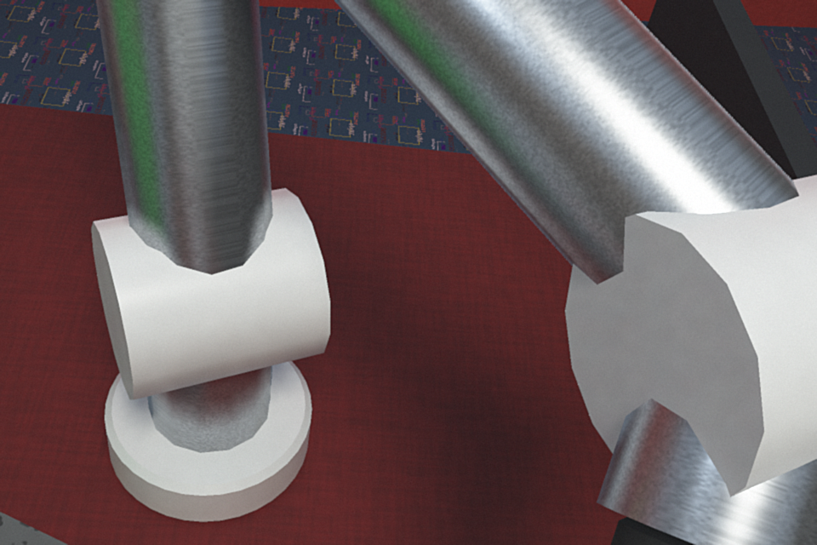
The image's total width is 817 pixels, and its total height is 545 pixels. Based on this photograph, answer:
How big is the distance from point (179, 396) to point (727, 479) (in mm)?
302

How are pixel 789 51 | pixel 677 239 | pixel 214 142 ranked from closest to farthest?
pixel 677 239
pixel 214 142
pixel 789 51

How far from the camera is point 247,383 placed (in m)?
0.481

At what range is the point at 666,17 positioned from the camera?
67.7cm

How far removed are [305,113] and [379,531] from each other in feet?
6.114

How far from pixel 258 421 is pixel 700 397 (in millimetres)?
311

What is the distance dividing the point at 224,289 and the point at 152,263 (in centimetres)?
3.4

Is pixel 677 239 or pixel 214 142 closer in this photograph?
pixel 677 239

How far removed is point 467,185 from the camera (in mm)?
758

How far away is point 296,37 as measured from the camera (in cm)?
253.3

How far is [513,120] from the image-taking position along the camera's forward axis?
281 mm

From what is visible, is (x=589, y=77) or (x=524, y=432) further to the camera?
(x=524, y=432)

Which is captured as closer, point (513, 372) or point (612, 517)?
point (612, 517)

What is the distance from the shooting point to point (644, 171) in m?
0.268

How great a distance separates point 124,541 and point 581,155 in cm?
35.6

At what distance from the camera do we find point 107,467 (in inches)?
20.98

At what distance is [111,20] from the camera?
1.237ft

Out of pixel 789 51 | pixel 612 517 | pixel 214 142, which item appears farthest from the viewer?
pixel 789 51

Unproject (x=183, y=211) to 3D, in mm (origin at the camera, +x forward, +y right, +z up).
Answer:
(410, -99, 27)

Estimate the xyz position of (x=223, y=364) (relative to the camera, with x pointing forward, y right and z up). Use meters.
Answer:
(0.442, -0.088, -0.043)

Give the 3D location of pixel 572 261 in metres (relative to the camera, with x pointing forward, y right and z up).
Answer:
(0.300, 0.053, 0.003)

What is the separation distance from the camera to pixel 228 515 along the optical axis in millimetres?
515

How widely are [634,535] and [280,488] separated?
0.293 meters
